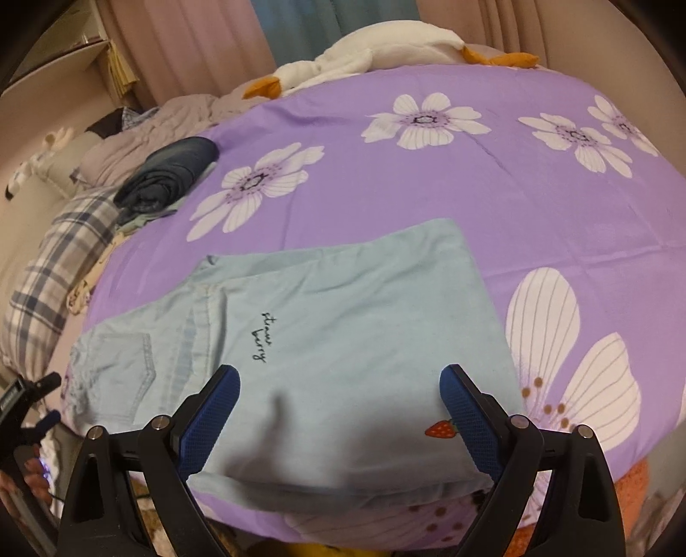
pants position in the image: 343,334
